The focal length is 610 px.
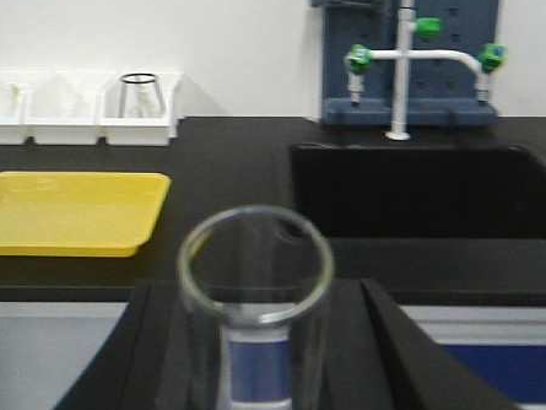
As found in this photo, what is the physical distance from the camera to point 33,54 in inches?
56.02

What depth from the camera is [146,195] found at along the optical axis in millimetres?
1068

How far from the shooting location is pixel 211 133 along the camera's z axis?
4.541 ft

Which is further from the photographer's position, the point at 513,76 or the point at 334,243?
the point at 513,76

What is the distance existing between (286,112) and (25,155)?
2.030 feet

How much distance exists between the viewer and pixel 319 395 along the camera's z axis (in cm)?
9.5

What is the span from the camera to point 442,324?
0.868m

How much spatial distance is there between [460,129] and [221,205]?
0.663 metres

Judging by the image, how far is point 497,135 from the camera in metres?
1.380

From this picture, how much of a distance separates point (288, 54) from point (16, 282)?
2.835 ft

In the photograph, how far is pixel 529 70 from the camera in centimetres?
145.7

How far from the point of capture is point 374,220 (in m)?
1.376

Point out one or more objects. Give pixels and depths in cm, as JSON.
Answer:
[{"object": "yellow tray", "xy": [46, 212], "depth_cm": 101.1}]

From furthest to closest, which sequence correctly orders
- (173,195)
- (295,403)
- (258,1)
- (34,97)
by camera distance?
(258,1), (34,97), (173,195), (295,403)

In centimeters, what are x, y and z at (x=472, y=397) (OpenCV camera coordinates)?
(2.7, 2.6, 8.5)

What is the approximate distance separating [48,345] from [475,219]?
3.237ft

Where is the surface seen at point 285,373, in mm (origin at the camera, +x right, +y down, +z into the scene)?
(2, 26, 95)

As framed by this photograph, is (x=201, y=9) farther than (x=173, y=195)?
Yes
